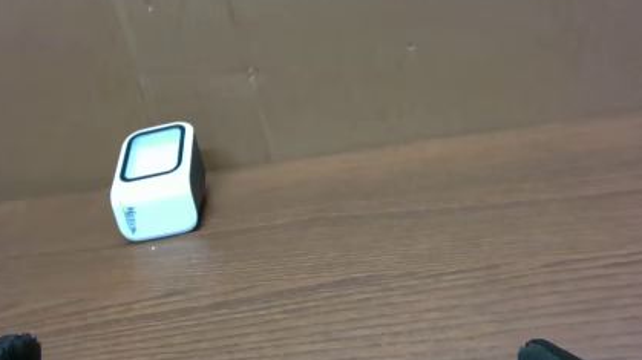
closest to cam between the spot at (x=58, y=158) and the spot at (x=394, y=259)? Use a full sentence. In the comparison between the spot at (x=58, y=158) and the spot at (x=394, y=259), the closer to the camera is the spot at (x=394, y=259).
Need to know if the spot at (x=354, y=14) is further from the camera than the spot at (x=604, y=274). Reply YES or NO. YES
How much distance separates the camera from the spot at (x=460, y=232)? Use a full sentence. The spot at (x=460, y=232) lies at roughly 435 mm from the camera.
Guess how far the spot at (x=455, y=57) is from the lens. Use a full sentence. Looking through the camera, the spot at (x=455, y=57) is about 571 mm away.
